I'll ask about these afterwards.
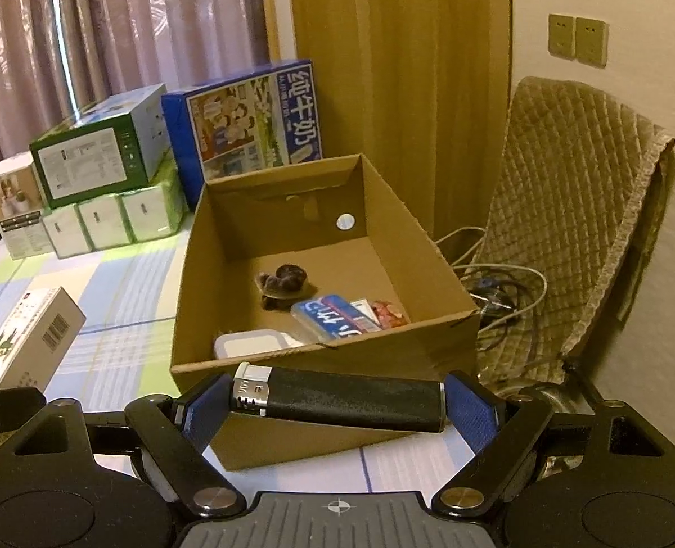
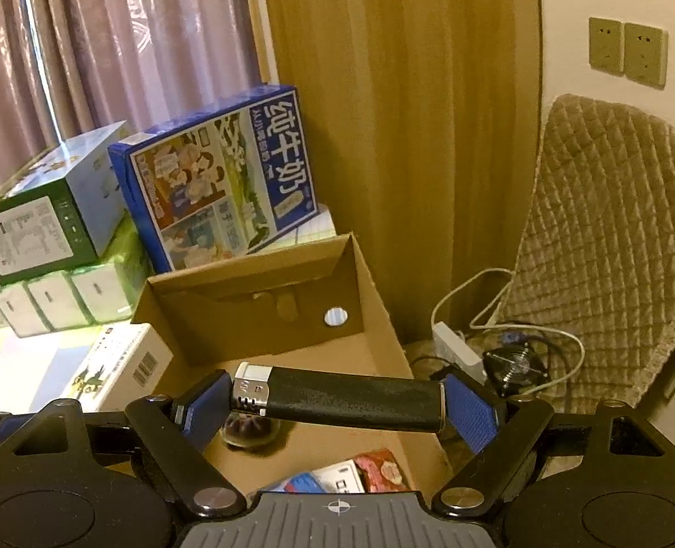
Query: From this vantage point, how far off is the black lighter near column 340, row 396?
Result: 5 in
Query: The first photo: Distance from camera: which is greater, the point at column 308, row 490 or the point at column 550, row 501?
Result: the point at column 308, row 490
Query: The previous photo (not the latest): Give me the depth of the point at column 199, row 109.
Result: 24 in
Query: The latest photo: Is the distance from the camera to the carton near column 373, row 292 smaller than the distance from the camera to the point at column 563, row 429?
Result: no
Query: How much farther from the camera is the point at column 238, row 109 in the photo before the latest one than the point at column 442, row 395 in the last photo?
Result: 20 in
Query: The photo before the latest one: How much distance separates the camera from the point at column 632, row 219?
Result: 21 in
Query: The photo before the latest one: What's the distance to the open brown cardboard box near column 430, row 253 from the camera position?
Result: 14 in
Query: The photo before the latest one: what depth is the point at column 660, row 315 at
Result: 23 in
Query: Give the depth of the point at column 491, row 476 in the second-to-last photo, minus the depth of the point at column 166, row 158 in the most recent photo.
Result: -17 in
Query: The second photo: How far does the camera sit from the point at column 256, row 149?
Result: 23 in
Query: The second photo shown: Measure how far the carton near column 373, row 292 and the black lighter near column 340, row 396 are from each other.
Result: 8 in
